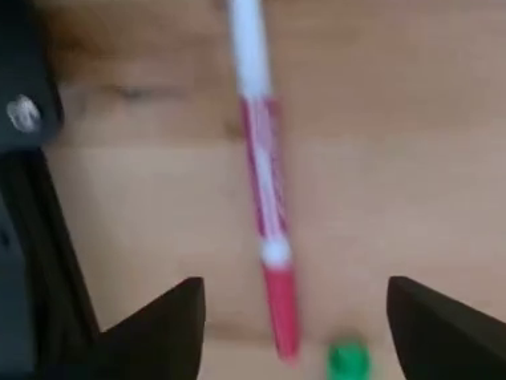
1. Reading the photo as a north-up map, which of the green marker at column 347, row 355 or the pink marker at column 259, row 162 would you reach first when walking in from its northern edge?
the pink marker
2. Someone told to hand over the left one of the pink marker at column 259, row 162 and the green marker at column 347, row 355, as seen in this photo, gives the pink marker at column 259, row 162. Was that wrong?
no
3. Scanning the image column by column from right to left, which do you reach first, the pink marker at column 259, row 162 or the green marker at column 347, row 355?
the green marker
